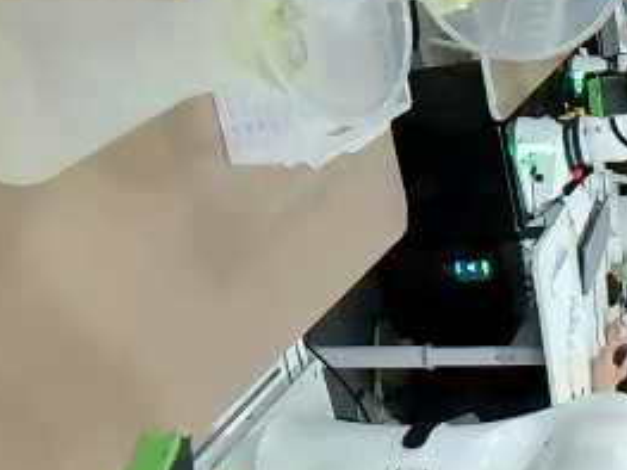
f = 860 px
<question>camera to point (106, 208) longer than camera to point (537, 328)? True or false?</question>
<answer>false</answer>
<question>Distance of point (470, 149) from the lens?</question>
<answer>199.3 cm</answer>
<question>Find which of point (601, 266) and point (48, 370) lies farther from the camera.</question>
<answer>point (601, 266)</answer>
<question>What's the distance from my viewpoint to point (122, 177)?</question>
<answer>54.0 cm</answer>
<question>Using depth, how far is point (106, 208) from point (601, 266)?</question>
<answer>209.5 cm</answer>
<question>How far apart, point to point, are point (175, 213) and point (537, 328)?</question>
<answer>160.3 cm</answer>
